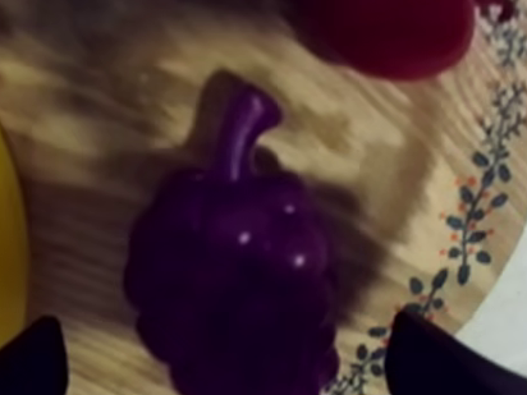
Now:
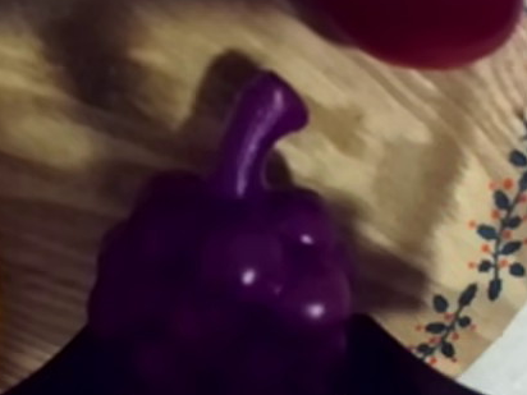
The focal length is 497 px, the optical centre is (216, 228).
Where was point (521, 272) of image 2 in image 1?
[486, 260]
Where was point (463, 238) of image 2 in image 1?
[434, 228]
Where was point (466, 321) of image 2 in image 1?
[439, 303]
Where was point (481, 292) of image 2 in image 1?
[452, 276]
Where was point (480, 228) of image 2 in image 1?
[448, 219]
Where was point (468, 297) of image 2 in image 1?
[440, 280]
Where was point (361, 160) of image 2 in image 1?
[347, 159]
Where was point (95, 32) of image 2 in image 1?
[131, 45]
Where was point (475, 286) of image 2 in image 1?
[446, 271]
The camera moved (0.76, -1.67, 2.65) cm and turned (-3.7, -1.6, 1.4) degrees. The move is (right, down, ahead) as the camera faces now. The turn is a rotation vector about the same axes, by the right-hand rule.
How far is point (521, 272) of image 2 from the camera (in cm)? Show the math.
Same point in image 1: (486, 260)
Lens distortion: too large to triangulate
Depth ≈ 14.7 cm
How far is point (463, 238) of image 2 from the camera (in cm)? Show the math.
Same point in image 1: (434, 228)
Lens distortion: too large to triangulate
Depth ≈ 14.5 cm
